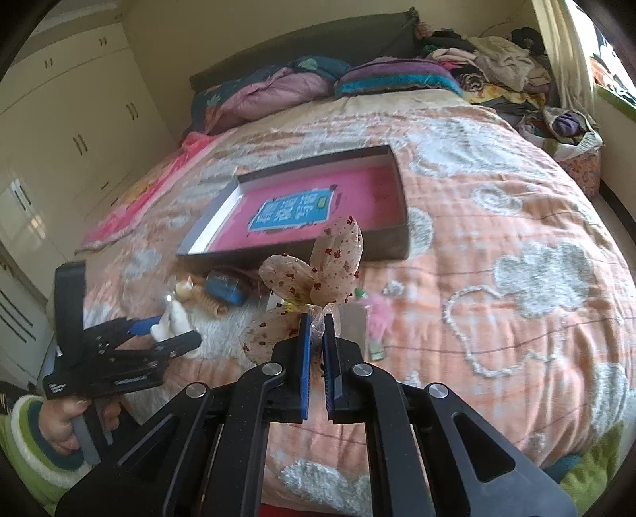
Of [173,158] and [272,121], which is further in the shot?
[173,158]

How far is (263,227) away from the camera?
344 millimetres

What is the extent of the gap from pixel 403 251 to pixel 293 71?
4.613ft

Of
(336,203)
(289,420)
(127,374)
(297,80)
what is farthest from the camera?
(297,80)

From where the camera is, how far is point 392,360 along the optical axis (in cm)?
17.4

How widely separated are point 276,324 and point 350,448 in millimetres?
111

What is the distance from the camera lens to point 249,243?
1.071 ft

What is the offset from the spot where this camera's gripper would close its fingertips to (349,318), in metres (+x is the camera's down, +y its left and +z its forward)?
(0.005, -0.023, 0.040)

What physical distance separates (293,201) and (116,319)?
0.999 ft

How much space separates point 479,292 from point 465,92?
1.499 meters

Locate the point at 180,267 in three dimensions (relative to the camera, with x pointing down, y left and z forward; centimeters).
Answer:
(1.1, 21.6, 34.5)

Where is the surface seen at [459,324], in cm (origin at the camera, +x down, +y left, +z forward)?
(5.4, -12.0, 17.4)

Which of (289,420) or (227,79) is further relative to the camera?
(227,79)

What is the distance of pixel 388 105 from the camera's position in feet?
2.428

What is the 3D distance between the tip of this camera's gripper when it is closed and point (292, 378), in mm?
57

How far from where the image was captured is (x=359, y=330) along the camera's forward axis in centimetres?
16.1

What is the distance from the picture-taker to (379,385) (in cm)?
6.5

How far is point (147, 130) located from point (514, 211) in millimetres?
3190

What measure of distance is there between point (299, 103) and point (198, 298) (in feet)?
4.300

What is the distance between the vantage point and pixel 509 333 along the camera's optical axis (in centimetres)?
15.1

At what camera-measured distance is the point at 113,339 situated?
180 millimetres

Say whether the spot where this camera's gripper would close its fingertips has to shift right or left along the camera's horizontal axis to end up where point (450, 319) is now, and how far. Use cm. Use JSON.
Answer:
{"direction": "right", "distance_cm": 11.2}

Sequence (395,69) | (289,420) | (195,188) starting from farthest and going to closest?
(395,69), (195,188), (289,420)

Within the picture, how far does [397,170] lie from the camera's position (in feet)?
0.985

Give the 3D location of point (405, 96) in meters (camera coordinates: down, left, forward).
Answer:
(-0.682, -0.371, 0.801)

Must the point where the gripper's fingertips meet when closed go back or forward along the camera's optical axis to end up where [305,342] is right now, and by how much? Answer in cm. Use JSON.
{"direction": "back", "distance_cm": 3.6}

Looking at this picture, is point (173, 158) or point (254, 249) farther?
point (173, 158)
